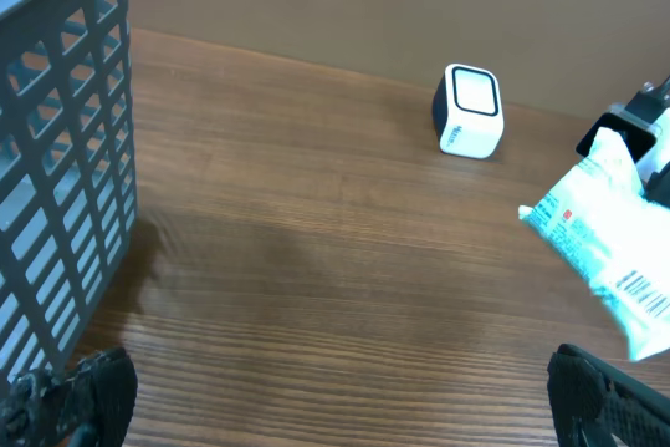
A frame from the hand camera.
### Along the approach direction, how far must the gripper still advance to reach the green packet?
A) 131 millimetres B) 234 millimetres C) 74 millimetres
A) 131 millimetres

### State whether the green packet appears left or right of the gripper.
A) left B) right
B) right

